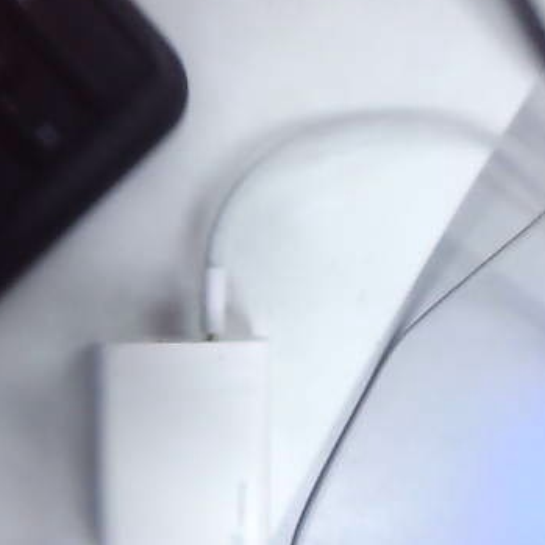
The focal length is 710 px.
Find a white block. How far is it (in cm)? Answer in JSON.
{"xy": [186, 470], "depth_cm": 17.8}
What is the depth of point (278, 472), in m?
0.210
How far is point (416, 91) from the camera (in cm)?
20.3
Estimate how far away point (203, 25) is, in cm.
18.6
